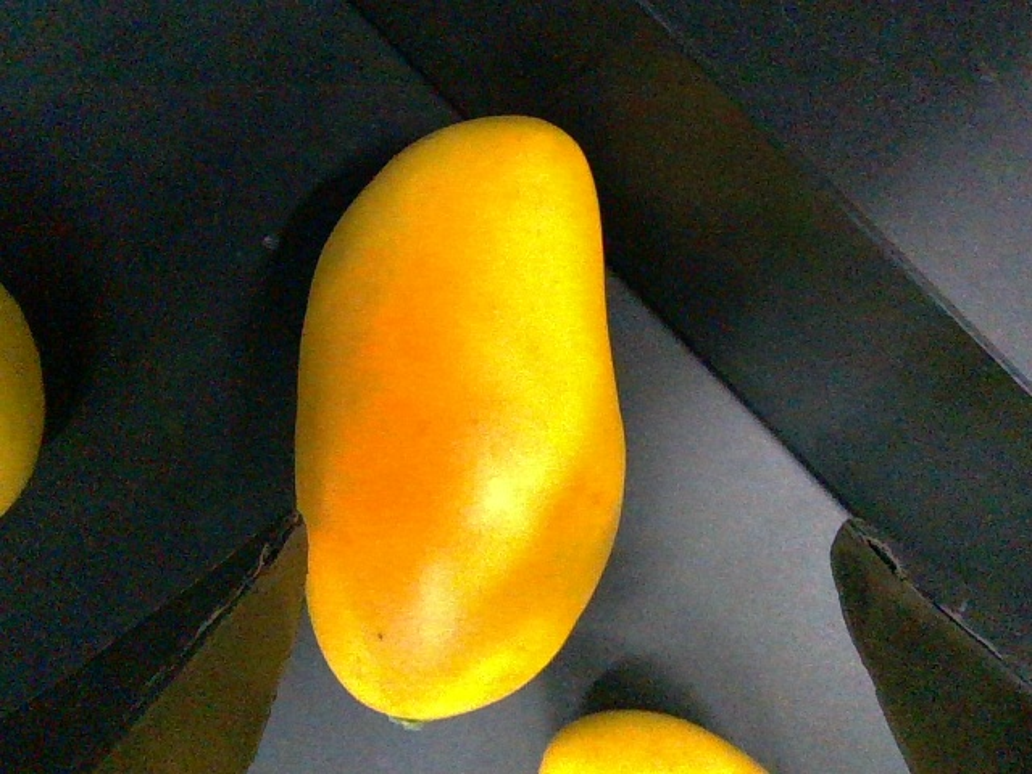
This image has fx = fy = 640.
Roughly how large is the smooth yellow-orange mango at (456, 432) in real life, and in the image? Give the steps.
Physical size ≈ 10.5 cm
Opposite edges: (424, 139), (486, 705)
Size in pixels = √((486 − 424)² + (705 − 139)²) = 569 px
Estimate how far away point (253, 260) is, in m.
0.165
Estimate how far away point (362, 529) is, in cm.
10.5
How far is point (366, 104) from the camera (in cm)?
16.6
